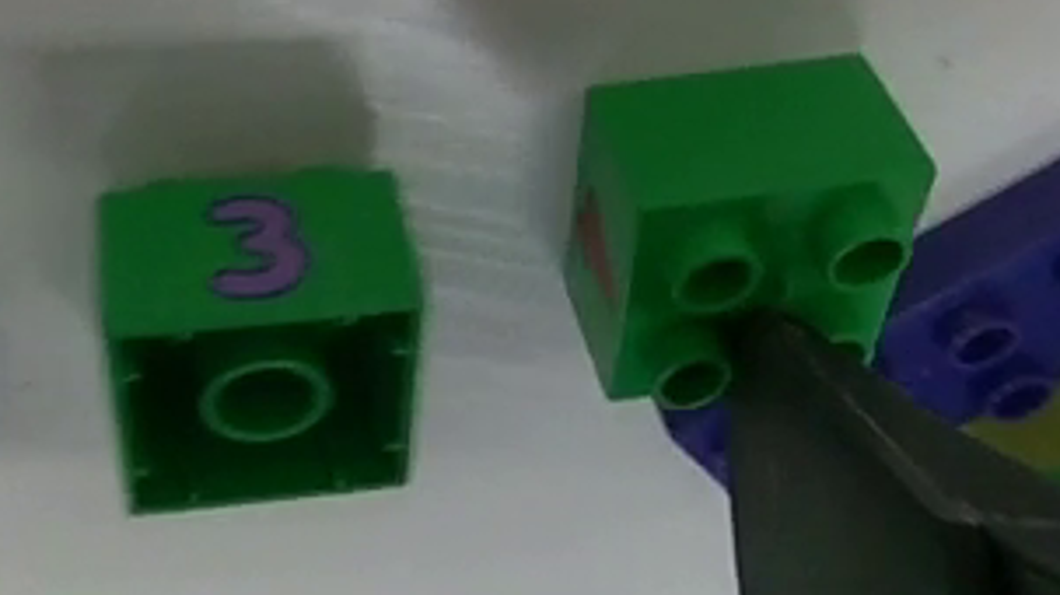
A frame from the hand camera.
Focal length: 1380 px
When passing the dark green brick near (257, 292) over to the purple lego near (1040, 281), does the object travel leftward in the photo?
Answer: no
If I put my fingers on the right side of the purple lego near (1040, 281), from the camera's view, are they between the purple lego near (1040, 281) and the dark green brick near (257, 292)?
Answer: no
